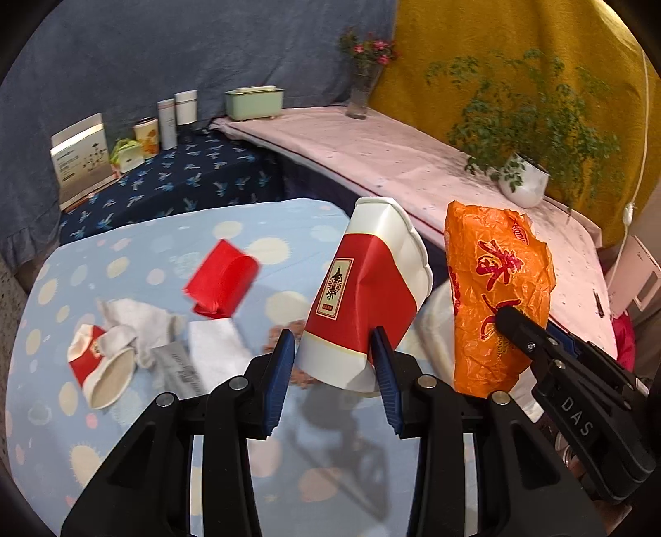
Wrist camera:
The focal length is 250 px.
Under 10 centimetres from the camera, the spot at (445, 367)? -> no
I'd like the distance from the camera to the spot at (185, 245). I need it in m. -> 0.346 metres
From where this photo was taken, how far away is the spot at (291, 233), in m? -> 0.398 metres
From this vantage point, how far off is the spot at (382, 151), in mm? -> 655 millimetres
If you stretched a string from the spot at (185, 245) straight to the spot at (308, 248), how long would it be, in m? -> 0.194 metres
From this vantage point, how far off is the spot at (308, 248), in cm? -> 37.7 centimetres
